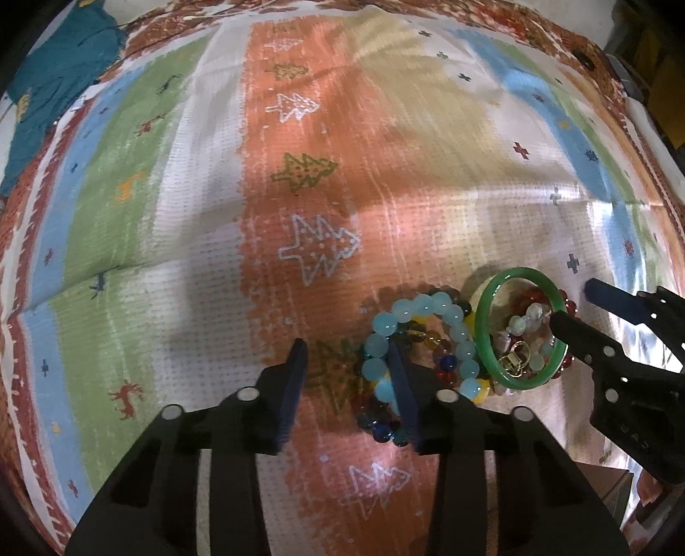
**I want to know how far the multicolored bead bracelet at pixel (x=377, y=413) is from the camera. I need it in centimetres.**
I'd say 11.9cm.

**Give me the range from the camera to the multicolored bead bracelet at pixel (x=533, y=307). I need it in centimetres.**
Roughly 13.1cm.

